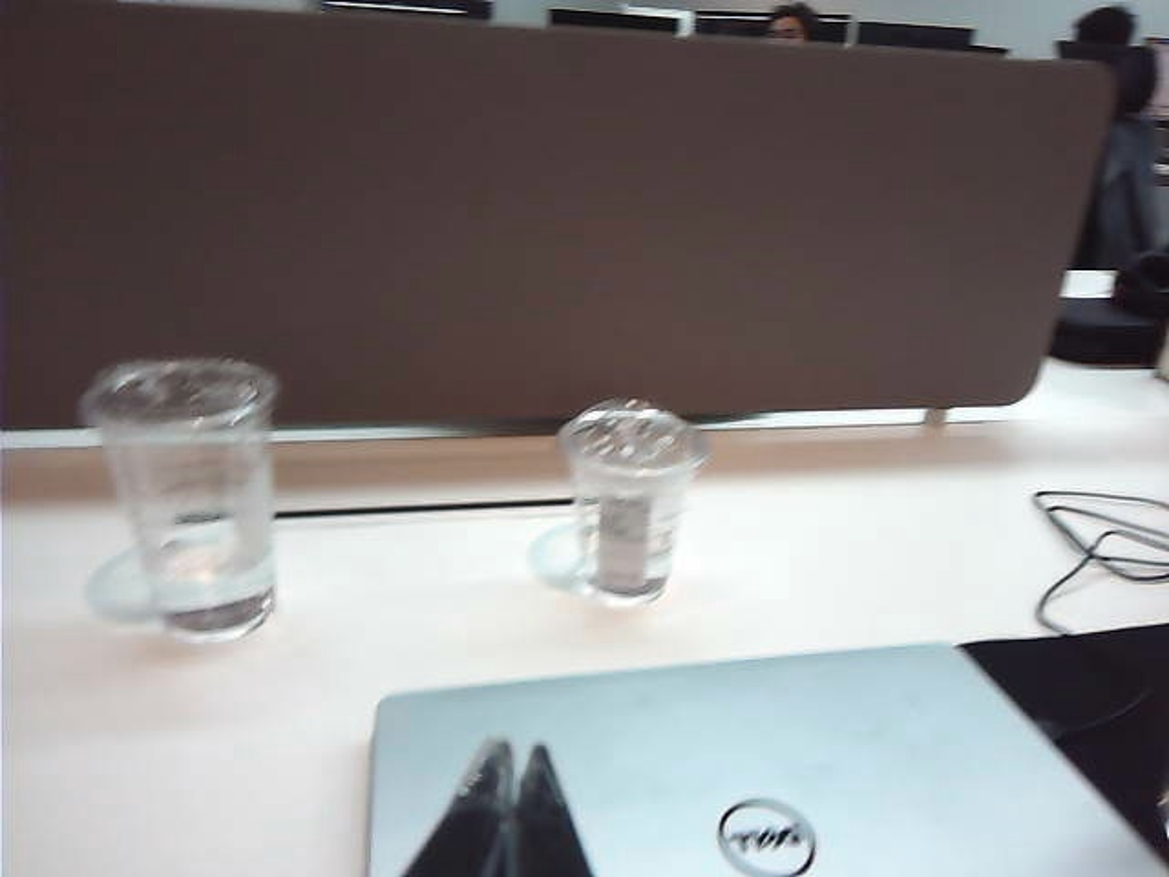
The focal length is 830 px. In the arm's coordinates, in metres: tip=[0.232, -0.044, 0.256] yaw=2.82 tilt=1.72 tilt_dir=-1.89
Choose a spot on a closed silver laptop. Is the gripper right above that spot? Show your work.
Closed silver laptop: pixel (824, 729)
Where the gripper would land: below the picture
Offset right in the picture: about 0.124 m
Offset up in the picture: about 0.263 m
Picture right, in the arm's axes = (cos(yaw), sin(yaw)) = (cos(2.82), sin(2.82)) = (-0.949, 0.316)
Picture up, in the arm's axes = (-sin(yaw), cos(yaw)) = (-0.316, -0.949)
Move = offset right * picture right + offset up * picture up = 0.124 * (-0.949, 0.316) + 0.263 * (-0.316, -0.949) = (-0.201, -0.210) m
Goal = tip + move = (0.232, -0.044) + (-0.201, -0.210) = (0.031, -0.254) m
Length of the move = sqrt((-0.201)^2 + (-0.210)^2) = 0.291 m
Lined up (within 0.02 m)? 0.291 >= 0.02, so no
